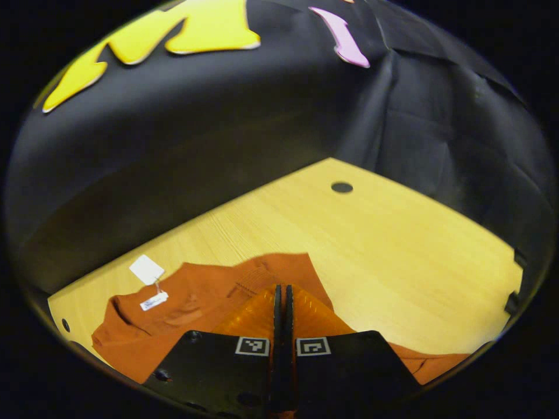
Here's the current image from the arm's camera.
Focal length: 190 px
**If you stretched a string from the spot at pixel x=145, y=235 straight to the point at pixel x=266, y=273, how long would it be?**
23.3 cm

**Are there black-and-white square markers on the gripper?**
Yes, two of them.

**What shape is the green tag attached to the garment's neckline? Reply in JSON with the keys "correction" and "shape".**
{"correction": "The tag is white, not green", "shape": "roughly square"}

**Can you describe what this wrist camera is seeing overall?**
A rust-orange garment lies on a light wood-coloured surface, partly hidden behind a dark gripper at the bottom of the view. Black sheeting rises behind the surface, with yellow and pink shapes on it near the top. The picture has a rounded fisheye look with dark corners.

**Give the depth of the spot at pixel x=138, y=202 relative to the camera.**
23.1 cm

**Please tell me the depth of the spot at pixel x=265, y=168 as seen from the camera.**
36.8 cm

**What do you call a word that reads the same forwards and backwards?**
It is called a palindrome.

